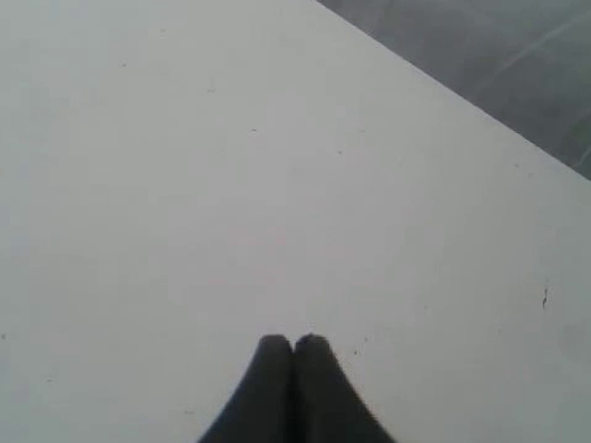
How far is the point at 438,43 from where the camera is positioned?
74.5 centimetres

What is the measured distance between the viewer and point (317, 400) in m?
0.090

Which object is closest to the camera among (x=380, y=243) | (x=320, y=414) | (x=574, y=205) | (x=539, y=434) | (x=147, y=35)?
(x=320, y=414)

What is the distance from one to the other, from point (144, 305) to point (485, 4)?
56.5cm

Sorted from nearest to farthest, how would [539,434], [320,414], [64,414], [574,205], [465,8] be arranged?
[320,414] < [64,414] < [539,434] < [574,205] < [465,8]

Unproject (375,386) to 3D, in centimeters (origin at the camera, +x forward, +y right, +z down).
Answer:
(35.0, 4.6, 9.5)

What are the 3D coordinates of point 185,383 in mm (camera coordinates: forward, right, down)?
(303, -55, 81)

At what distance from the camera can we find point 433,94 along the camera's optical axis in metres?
0.665

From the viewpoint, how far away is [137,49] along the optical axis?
0.492 metres

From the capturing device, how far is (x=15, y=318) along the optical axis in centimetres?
29.1

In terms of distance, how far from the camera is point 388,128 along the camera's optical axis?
0.571m

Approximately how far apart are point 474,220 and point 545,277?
72 millimetres

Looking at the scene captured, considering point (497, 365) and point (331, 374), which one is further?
point (497, 365)

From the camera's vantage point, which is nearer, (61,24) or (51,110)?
(51,110)

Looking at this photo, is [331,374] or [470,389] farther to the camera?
[470,389]

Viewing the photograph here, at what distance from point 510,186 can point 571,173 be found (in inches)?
4.99

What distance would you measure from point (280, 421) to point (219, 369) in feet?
0.784

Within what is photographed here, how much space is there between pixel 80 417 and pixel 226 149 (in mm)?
229

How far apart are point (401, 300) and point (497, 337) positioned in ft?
0.245

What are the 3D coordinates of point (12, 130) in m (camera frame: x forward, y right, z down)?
(0.375, -0.175, -0.056)

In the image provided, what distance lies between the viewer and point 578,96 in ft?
2.310

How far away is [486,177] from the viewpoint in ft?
1.906

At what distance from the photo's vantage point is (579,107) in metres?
0.708
